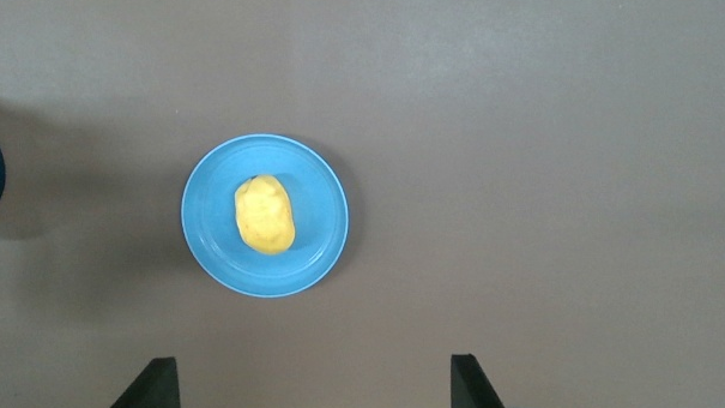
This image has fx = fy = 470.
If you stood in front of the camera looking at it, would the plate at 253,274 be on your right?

yes

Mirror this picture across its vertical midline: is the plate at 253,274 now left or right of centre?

right

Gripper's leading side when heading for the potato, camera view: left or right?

left

